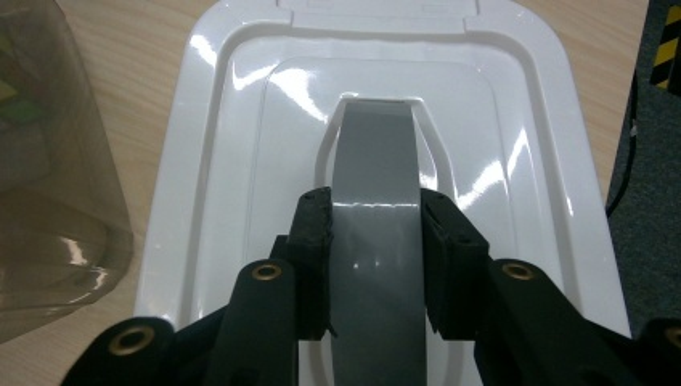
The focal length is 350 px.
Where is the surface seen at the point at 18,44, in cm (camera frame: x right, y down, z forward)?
(-19.7, -9.1, 21.3)

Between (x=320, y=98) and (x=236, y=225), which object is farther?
(x=320, y=98)

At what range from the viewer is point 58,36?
0.714ft

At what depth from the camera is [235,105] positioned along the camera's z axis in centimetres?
19.6

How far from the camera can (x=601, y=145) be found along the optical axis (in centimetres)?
22.3

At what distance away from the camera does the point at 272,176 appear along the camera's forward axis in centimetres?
18.5

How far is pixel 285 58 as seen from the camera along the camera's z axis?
0.673 feet

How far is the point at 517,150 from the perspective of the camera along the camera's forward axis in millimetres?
191

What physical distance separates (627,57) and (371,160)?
254mm

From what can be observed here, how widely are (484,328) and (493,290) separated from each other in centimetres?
1.1

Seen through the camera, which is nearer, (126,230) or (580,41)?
(126,230)

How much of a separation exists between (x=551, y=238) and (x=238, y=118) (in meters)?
0.18

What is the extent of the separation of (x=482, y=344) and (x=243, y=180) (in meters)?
0.14

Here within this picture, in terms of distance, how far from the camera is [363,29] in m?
0.20

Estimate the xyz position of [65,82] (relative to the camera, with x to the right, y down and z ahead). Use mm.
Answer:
(-165, -66, 207)

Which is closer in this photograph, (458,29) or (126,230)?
(126,230)

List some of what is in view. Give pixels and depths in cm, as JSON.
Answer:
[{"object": "white lid", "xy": [241, 161], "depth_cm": 18.6}]

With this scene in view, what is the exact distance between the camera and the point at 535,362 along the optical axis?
51mm
